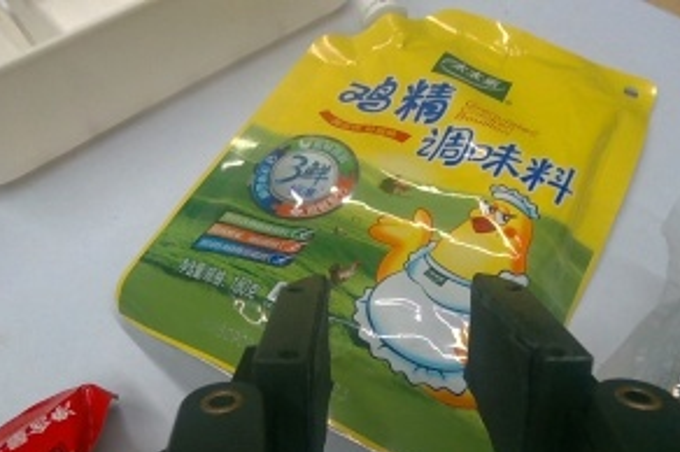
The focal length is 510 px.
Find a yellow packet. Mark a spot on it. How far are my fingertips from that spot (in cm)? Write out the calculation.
Where the fingertips would meet: pixel (397, 318), depth ≈ 11.2 cm
Yellow packet: pixel (429, 164), depth ≈ 18.7 cm
Ahead = object depth − fingertip depth = 18.7 − 11.2 = 7.5 cm
Right of the fingertips ≈ 1.8 cm
Down from the fingertips ≈ -5.1 cm
Straight-line distance = √(ahead² + right² + down²) = √(7.5² + 1.8² + (-5.1)²) = 9.2 cm
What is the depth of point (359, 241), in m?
0.169
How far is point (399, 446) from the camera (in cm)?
14.0
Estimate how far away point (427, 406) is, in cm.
14.3
